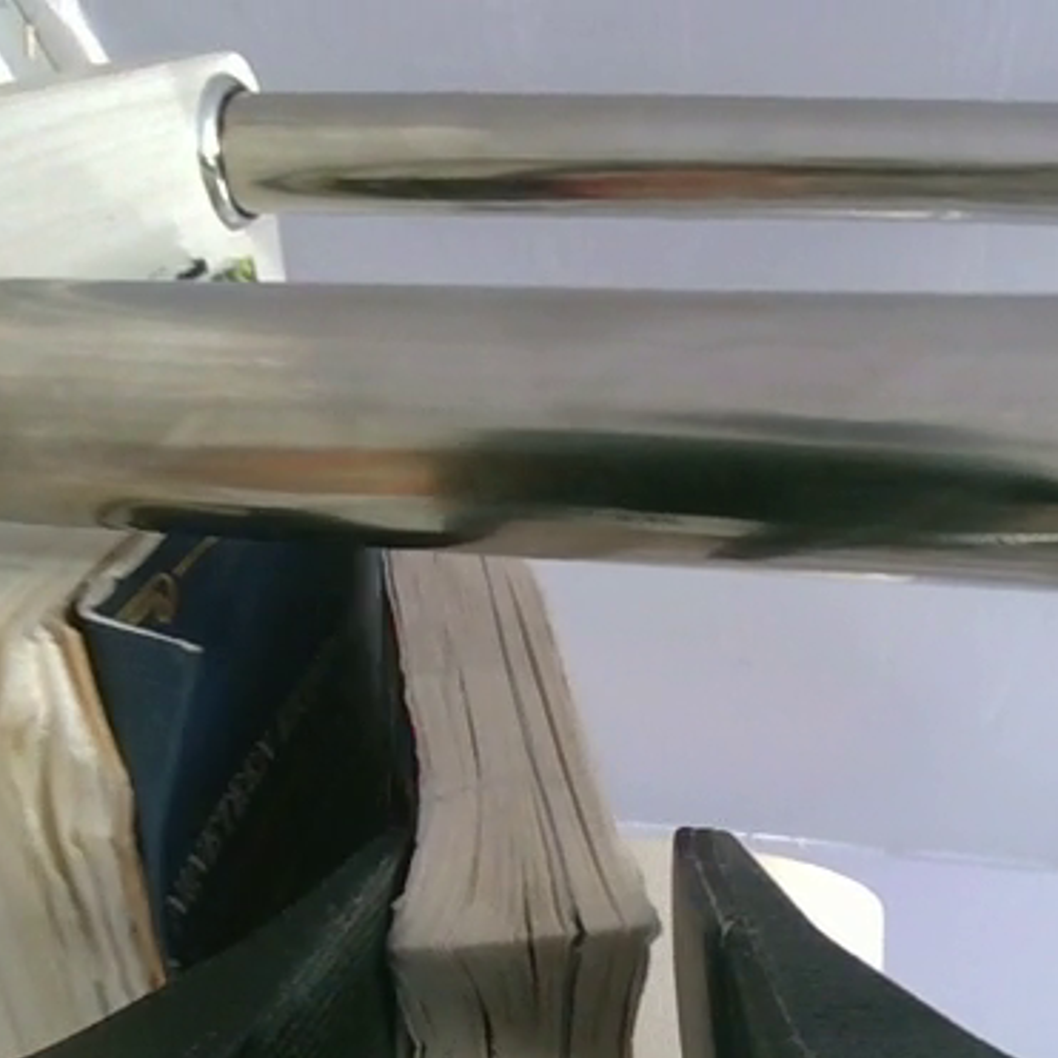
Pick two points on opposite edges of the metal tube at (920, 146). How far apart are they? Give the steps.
Actual size ≈ 2.1 cm
Edges: (920, 215), (921, 104)
Size in pixels = √((921 − 920)² + (215 − 104)²) = 111 px
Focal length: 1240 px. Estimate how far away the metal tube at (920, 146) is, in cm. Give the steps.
Distance = focal length × actual size / size in pixels = 1240 × 2.1 / 111 = 23.5 cm
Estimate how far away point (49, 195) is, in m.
0.206
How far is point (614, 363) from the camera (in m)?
0.107
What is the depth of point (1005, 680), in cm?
64.5
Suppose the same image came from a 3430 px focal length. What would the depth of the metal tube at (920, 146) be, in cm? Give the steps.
Distance = focal length × actual size / size in pixels = 3430 × 2.1 / 111 = 64.9 cm
